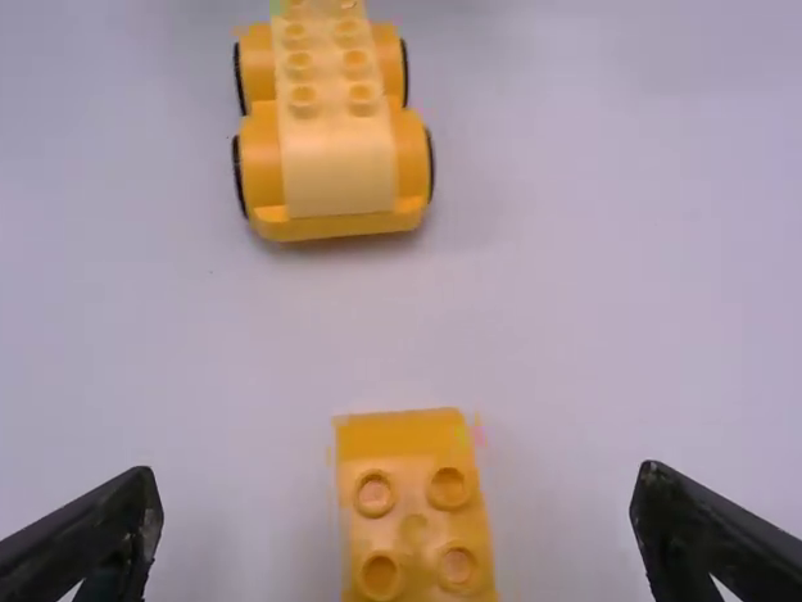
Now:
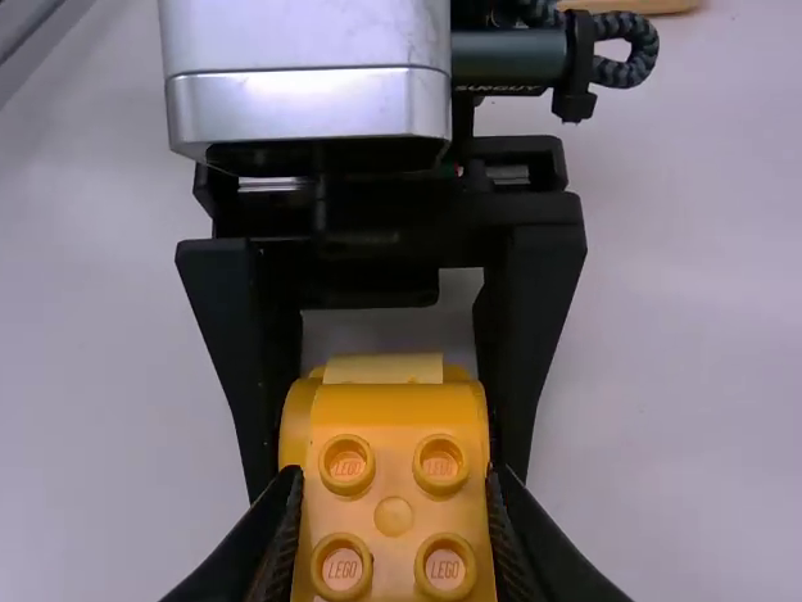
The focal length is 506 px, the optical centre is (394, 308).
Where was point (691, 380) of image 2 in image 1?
[548, 68]
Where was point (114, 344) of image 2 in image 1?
[63, 49]
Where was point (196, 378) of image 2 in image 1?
[150, 70]
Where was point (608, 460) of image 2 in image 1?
[488, 111]
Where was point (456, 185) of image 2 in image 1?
out of view
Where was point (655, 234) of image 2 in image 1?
out of view
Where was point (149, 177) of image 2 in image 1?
out of view
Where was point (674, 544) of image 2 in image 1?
[531, 152]
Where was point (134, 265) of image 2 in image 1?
out of view
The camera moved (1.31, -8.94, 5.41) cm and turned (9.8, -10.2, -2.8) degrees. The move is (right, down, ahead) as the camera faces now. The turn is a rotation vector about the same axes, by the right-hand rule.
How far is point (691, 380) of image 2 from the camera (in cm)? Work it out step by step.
Same point in image 1: (548, 68)
Lens distortion: small
Corrected for the turn = (548, 68) rotated by (-9.8, 10.2, 2.8) degrees = (649, 164)
Parallax in y = 164 - 380 = -216 px
Pixels from centre = 164 - 308 = -144 px
Depth = (focal length * move down - pixels from centre * move ahead) / parallax = (506 * (-8.94) - (-144) * 5.41) / (-216) = (-4523.64 - (-779.04)) / (-216) = -3744.6 / (-216) = 17.3 cm
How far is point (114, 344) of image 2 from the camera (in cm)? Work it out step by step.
Same point in image 1: (63, 49)
Lens distortion: small
Corrected for the turn = (63, 49) rotated by (-9.8, 10.2, 2.8) degrees = (205, 156)
Parallax in y = 156 - 344 = -188 px
Pixels from centre = 156 - 308 = -152 px
Depth = (focal length * move down - pixels from centre * move ahead) / parallax = (506 * (-8.94) - (-152) * 5.41) / (-188) = (-4523.64 - (-822.32)) / (-188) = -3701.32 / (-188) = 19.7 cm
